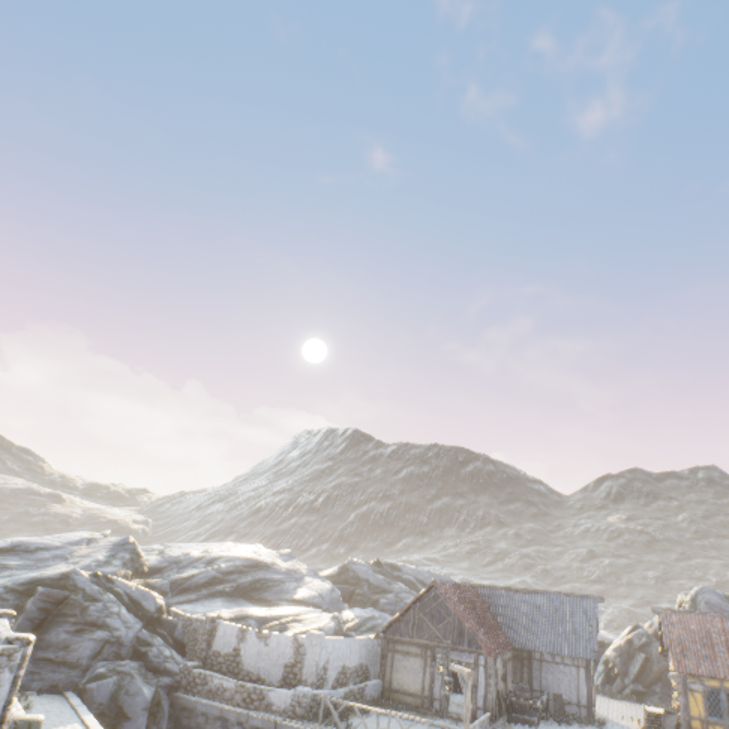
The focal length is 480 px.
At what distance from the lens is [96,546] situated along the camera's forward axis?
103 feet

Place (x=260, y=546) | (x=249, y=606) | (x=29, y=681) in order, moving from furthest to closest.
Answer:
1. (x=260, y=546)
2. (x=249, y=606)
3. (x=29, y=681)

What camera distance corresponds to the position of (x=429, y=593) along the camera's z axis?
2434cm

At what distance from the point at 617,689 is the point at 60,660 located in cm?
3287

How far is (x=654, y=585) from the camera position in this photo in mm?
73169

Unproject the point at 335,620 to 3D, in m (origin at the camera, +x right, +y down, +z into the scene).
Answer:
(-1.61, 15.65, 28.44)

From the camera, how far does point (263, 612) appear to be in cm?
3018

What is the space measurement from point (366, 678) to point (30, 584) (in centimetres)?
1712

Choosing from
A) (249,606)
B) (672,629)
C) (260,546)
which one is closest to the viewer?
(672,629)

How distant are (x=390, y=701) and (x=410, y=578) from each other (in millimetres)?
21428

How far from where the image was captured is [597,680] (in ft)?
106

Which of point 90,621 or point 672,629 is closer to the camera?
point 90,621

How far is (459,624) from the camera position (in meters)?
23.0

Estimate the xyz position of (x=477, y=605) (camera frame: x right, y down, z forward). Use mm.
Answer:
(6660, 14152, 26640)

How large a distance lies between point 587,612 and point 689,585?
6596 cm

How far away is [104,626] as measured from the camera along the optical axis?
74.4ft

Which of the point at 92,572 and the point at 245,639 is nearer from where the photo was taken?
the point at 245,639

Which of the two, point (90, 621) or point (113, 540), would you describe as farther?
point (113, 540)

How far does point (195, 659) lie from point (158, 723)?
3121mm

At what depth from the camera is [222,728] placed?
67.3 ft

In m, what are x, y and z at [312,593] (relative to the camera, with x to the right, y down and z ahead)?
(-3.71, 17.62, 35.96)

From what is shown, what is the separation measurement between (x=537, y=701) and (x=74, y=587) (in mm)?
23736

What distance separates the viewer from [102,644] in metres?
22.1
